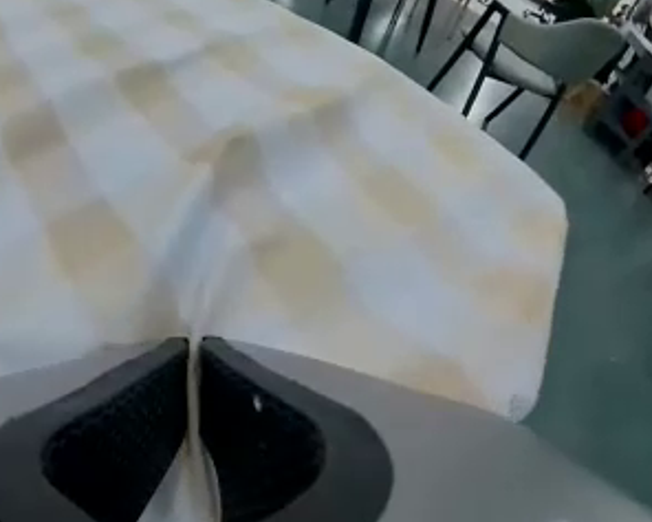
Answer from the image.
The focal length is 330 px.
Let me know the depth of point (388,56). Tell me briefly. Point (388,56) is at a depth of 180 centimetres.
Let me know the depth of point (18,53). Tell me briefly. Point (18,53) is at a depth of 12 centimetres.
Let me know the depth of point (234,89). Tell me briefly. Point (234,89) is at a depth of 17 centimetres.
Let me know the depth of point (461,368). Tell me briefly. Point (461,368) is at a depth of 14 centimetres.
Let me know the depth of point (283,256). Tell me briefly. Point (283,256) is at a depth of 13 centimetres.
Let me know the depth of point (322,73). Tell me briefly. Point (322,73) is at a depth of 20 centimetres.
